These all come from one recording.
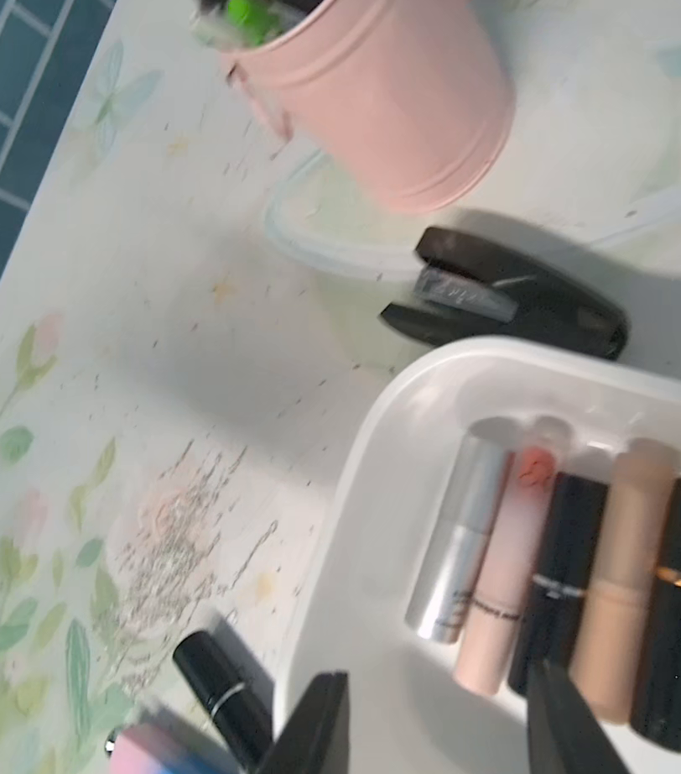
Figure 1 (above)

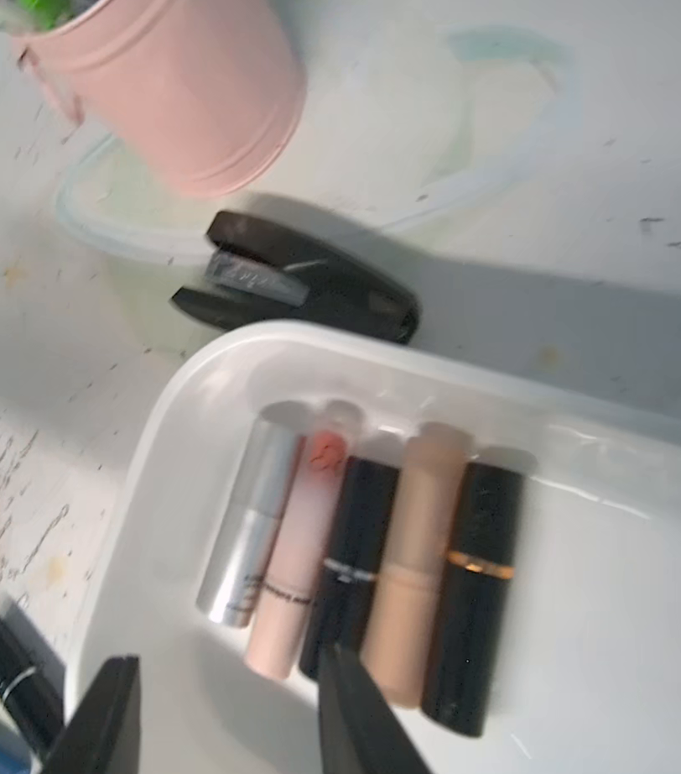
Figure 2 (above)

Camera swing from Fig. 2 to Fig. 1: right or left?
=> left
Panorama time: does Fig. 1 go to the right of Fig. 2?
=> no
